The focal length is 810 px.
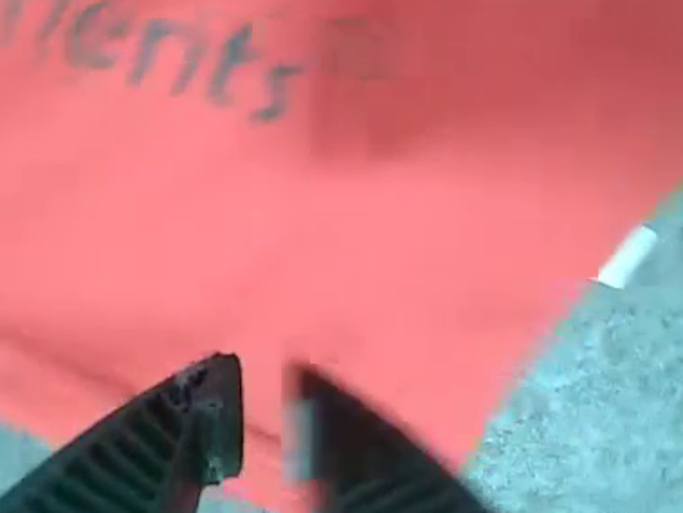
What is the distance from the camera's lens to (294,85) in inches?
6.63

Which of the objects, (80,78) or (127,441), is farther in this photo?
(80,78)

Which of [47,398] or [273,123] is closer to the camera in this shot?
[273,123]

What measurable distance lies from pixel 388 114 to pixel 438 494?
9.3cm

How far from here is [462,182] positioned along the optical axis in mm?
179

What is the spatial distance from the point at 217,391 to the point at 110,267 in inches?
2.94

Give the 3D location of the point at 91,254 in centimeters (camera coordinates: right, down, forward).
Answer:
(-5.7, 0.0, 18.4)

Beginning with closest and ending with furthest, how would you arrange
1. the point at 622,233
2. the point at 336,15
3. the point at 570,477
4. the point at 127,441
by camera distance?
the point at 127,441 < the point at 336,15 < the point at 622,233 < the point at 570,477

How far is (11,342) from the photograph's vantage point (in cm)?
19.3

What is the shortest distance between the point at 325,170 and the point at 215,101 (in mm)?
28

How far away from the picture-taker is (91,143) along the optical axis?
17.3cm

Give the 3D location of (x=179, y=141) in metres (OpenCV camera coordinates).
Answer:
(-0.035, -0.025, 0.173)

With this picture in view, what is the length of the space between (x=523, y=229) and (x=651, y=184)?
28 millimetres

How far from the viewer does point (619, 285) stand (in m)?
0.191

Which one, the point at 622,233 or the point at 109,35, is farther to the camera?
the point at 622,233

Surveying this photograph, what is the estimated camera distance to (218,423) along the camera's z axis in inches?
4.63

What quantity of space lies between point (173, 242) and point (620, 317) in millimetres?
106

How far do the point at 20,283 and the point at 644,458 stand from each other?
0.526ft

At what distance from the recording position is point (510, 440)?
0.685ft

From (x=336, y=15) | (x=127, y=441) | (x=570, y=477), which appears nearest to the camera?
(x=127, y=441)

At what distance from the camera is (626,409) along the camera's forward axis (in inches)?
8.10

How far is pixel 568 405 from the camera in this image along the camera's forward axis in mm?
205

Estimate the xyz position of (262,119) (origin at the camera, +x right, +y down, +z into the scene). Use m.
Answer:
(-0.017, -0.029, 0.171)
